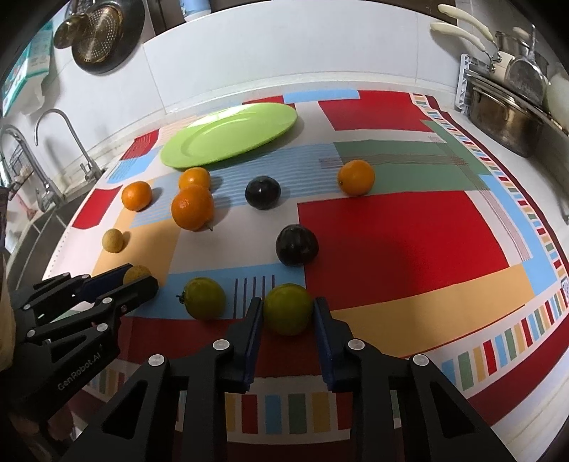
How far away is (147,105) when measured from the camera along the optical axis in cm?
35.8

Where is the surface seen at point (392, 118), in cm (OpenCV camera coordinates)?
(17.9, -21.6, 29.8)

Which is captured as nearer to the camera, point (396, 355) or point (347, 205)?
point (396, 355)

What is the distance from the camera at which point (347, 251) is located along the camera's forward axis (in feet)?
0.506

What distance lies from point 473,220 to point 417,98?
37.0 cm

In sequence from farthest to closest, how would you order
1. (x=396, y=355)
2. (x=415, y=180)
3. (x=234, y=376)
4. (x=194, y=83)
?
(x=194, y=83)
(x=415, y=180)
(x=396, y=355)
(x=234, y=376)

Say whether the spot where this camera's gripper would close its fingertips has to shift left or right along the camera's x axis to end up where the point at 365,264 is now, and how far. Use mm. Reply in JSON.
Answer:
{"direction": "right", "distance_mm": 53}

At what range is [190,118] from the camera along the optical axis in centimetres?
38.8

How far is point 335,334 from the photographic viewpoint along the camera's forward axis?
8.2 centimetres

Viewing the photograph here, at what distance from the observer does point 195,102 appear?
0.380 metres

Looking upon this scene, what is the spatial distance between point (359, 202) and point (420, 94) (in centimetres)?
42.2

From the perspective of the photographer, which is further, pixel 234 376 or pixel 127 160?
pixel 127 160

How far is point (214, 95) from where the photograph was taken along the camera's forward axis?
37.4 centimetres

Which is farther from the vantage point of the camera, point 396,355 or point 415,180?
point 415,180

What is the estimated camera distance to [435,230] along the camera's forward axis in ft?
0.505

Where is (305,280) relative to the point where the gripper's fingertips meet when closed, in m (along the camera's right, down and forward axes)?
(0.011, -0.012, 0.015)

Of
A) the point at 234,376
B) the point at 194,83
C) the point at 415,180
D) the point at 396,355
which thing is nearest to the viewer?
the point at 234,376

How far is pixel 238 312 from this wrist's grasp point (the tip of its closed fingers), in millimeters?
35

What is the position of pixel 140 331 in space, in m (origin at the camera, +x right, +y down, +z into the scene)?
(-0.115, 0.068, 0.133)

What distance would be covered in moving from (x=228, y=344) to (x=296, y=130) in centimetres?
29.7

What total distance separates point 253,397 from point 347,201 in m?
0.167

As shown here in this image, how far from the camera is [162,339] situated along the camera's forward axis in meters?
0.128

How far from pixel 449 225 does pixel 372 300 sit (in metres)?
0.106

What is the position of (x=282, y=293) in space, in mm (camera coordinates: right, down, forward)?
(-3, 25, 110)

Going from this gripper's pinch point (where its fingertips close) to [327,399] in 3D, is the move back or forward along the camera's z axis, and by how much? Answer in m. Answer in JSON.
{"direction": "back", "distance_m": 0.032}

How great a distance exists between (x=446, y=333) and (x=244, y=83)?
509 millimetres

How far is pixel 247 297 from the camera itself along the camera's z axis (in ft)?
0.466
